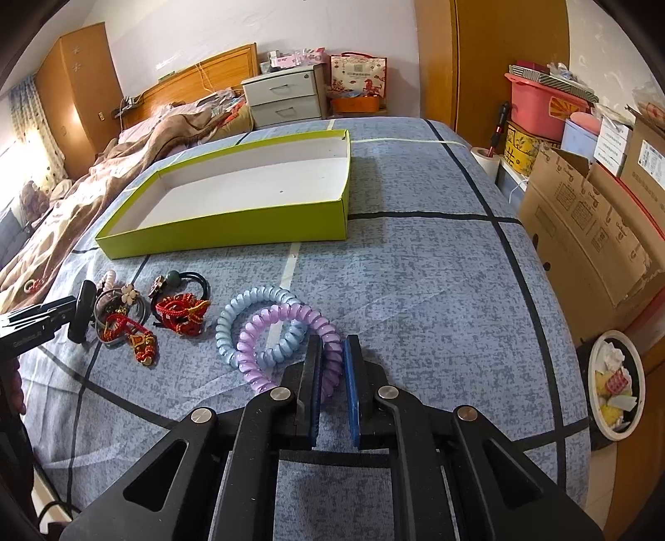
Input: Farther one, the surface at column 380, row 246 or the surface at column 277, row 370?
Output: surface at column 380, row 246
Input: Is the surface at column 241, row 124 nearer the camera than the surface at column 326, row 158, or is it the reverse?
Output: surface at column 326, row 158
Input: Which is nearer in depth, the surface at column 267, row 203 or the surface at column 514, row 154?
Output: surface at column 267, row 203
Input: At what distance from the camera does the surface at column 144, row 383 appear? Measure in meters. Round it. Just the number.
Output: 0.12
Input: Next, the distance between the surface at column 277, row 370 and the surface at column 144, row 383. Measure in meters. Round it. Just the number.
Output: 0.09
